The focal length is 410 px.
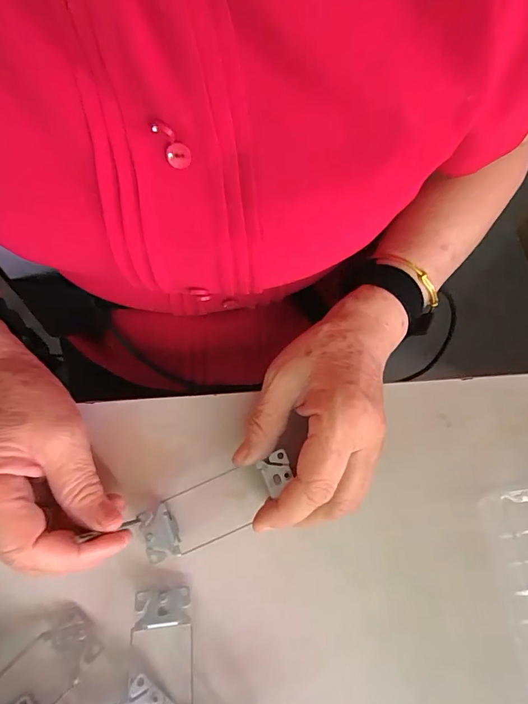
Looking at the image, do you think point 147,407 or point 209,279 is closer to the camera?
point 209,279

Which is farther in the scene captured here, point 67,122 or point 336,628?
point 336,628

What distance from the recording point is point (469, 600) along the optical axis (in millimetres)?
245

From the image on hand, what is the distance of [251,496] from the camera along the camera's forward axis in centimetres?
28.3

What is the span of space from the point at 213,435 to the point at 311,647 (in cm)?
14.6

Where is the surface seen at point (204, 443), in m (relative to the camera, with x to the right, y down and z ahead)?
(-0.043, 0.067, 0.299)

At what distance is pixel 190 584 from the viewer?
0.261 meters

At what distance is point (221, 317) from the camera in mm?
350

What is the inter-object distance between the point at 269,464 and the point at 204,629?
10.6 cm

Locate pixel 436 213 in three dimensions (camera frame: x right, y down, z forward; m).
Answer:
(0.130, -0.104, 0.309)

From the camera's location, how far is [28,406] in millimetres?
236

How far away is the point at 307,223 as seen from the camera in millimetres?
231

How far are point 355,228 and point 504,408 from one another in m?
0.183

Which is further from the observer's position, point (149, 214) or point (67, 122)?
point (149, 214)

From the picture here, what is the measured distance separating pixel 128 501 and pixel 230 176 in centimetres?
21.6

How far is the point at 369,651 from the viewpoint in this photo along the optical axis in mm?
253

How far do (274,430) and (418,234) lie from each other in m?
0.181

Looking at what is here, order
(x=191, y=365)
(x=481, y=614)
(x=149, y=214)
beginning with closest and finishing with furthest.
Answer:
(x=149, y=214), (x=481, y=614), (x=191, y=365)

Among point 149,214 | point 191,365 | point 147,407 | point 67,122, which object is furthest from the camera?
point 191,365

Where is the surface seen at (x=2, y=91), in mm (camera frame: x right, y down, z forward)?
(-116, -116, 182)

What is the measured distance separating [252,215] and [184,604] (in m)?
0.236

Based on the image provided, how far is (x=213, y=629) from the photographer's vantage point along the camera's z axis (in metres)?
0.253

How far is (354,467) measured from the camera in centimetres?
24.0
